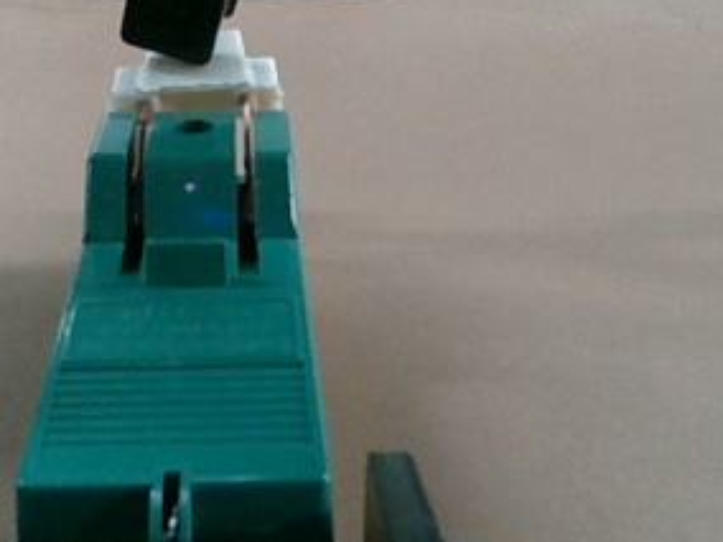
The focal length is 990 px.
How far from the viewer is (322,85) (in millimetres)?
384

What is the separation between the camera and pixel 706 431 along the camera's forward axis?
0.199 metres

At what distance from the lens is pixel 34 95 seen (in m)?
0.363

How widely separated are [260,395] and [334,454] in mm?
41

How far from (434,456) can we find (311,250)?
0.086m

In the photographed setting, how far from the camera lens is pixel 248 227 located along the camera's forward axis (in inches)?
7.68

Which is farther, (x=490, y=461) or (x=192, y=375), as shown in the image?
(x=490, y=461)

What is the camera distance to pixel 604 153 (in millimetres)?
328

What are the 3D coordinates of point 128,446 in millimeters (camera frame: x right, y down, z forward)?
(-33, 25, 139)

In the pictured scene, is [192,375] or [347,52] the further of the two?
[347,52]

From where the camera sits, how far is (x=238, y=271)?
18.2cm

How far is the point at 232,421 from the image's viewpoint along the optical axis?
5.72 inches

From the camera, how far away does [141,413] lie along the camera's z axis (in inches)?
5.73

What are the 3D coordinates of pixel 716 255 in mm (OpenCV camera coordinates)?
(91, -5, 267)

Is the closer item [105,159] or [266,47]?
[105,159]

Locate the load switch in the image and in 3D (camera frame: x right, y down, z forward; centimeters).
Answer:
[176,410], at (-2.7, 2.1, 14.6)

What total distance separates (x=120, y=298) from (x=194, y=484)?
0.047 m
